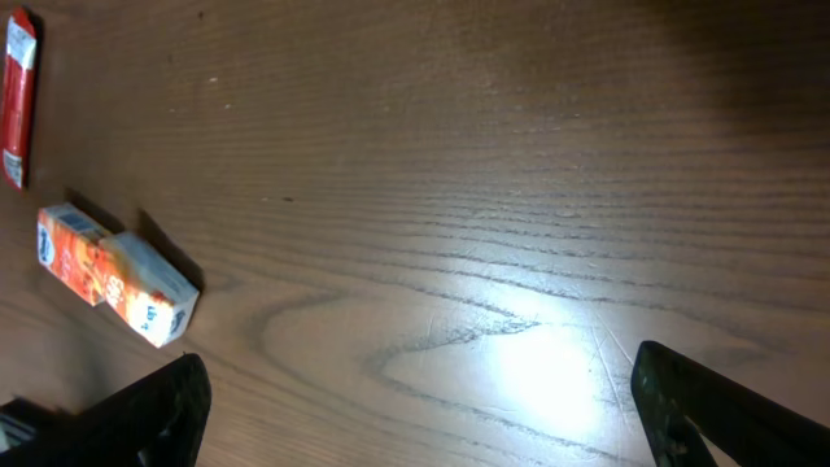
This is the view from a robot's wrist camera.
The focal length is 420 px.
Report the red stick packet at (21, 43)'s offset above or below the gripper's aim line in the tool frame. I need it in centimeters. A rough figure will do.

up 7 cm

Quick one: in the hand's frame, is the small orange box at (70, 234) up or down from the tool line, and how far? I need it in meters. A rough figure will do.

down 0.06 m

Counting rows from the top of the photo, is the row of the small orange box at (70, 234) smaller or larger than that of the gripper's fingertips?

smaller

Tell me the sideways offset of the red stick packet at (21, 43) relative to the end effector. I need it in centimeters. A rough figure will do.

left 29 cm

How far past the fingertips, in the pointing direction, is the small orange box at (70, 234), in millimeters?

213 mm

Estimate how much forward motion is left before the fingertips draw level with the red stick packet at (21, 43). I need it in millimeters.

262 mm

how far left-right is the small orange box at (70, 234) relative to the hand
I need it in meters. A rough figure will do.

left 0.26 m

